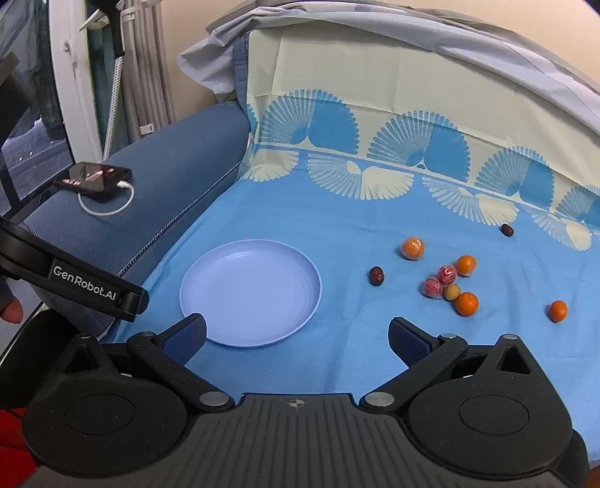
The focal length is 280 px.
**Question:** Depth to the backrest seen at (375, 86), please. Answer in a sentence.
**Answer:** Along the camera's viewing axis, the backrest seen at (375, 86) is 589 millimeters out.

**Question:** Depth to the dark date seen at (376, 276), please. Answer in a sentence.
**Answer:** Along the camera's viewing axis, the dark date seen at (376, 276) is 421 millimeters out.

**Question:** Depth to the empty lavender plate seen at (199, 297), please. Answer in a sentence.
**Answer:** Along the camera's viewing axis, the empty lavender plate seen at (199, 297) is 399 millimeters out.

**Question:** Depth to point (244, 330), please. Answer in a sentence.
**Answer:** Along the camera's viewing axis, point (244, 330) is 364 millimeters out.

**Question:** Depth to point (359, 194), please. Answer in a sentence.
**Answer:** Along the camera's viewing axis, point (359, 194) is 622 millimeters out.

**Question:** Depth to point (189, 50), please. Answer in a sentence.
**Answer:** Along the camera's viewing axis, point (189, 50) is 601 millimeters out.

